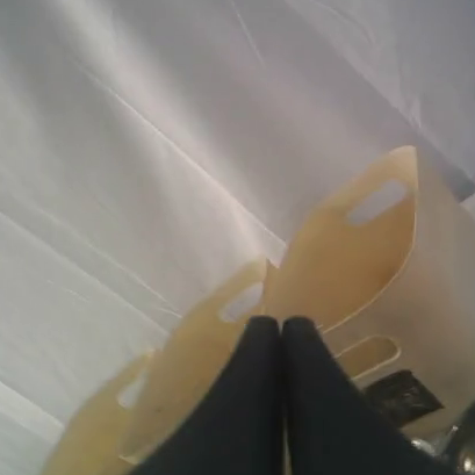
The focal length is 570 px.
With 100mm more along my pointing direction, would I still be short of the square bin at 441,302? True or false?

True.

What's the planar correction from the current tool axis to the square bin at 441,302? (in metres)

right: 0.122, then down: 0.122

